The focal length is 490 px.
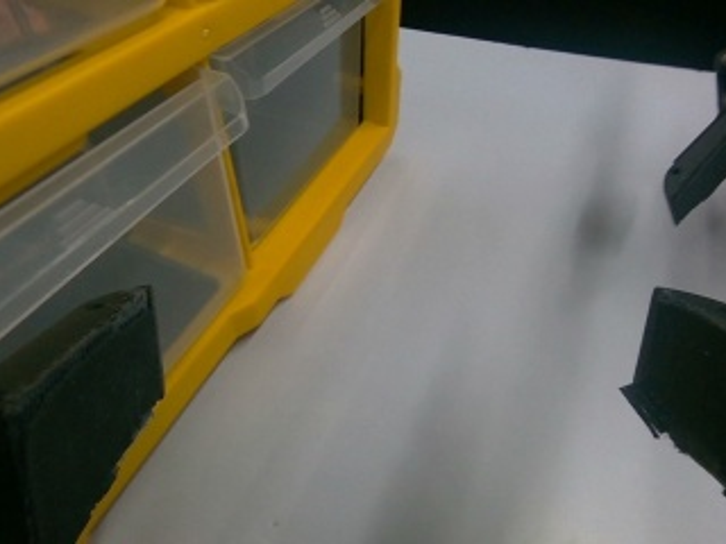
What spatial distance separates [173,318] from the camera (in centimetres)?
15.7

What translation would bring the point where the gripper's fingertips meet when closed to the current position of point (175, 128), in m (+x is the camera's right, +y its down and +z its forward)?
(-0.053, -0.043, 0.006)

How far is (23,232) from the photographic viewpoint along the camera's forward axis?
0.300 ft

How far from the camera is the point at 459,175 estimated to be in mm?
279

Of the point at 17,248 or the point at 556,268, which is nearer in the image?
the point at 17,248

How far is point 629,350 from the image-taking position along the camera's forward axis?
0.200 meters

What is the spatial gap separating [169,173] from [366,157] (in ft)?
0.492

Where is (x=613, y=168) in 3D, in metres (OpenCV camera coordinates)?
(0.144, -0.059, 0.284)

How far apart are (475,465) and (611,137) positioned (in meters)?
0.235

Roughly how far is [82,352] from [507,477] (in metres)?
0.144

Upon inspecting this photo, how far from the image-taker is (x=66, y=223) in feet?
0.319

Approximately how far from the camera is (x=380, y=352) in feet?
0.651

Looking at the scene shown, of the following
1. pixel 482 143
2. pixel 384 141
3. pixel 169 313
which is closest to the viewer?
pixel 169 313

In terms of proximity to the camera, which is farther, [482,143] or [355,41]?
[482,143]

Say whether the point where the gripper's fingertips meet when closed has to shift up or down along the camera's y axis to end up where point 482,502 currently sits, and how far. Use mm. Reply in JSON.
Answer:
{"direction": "down", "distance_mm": 67}

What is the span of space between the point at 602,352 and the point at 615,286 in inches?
1.54

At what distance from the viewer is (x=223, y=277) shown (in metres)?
0.176

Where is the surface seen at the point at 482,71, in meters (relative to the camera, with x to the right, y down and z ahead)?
(0.089, -0.150, 0.368)

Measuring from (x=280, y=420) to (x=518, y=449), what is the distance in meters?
0.085

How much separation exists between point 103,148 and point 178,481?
11.2cm

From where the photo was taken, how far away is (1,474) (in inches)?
2.13

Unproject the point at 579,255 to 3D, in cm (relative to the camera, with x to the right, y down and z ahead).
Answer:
(10.3, -0.8, 23.7)

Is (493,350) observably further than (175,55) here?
Yes

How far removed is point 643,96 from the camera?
13.44 inches

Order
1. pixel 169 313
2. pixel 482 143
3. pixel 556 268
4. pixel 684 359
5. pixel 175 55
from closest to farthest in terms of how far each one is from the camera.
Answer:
pixel 684 359, pixel 175 55, pixel 169 313, pixel 556 268, pixel 482 143

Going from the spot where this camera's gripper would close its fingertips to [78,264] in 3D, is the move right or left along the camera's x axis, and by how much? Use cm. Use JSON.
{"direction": "left", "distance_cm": 6.6}

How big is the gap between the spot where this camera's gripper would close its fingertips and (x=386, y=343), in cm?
9.0
